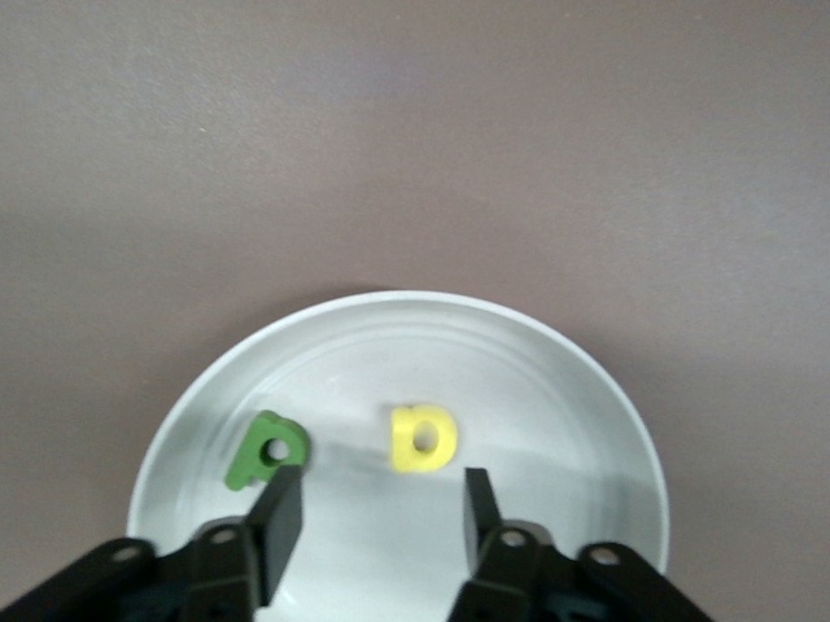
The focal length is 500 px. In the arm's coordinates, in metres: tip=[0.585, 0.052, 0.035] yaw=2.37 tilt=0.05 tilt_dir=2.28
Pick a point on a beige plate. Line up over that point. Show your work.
Beige plate: pixel (545, 350)
Where the gripper would land: (385, 454)
Offset right in the picture ≈ 0.059 m
Offset up in the picture ≈ 0.043 m
Picture right, in the arm's axes = (cos(yaw), sin(yaw)) = (cos(2.37), sin(2.37)) = (-0.717, 0.697)
Picture up, in the arm's axes = (-sin(yaw), cos(yaw)) = (-0.697, -0.717)
Move = offset right × picture right + offset up × picture up = 0.059 × (-0.717, 0.697) + 0.043 × (-0.697, -0.717) = (-0.072, 0.010) m
New position = tip + move = (0.585, 0.052) + (-0.072, 0.010) = (0.513, 0.062) m
Distance to move = √((-0.072)² + 0.010²) = 0.073 m
Lined up already (within 0.02 m)? 0.073 ≥ 0.02, so no
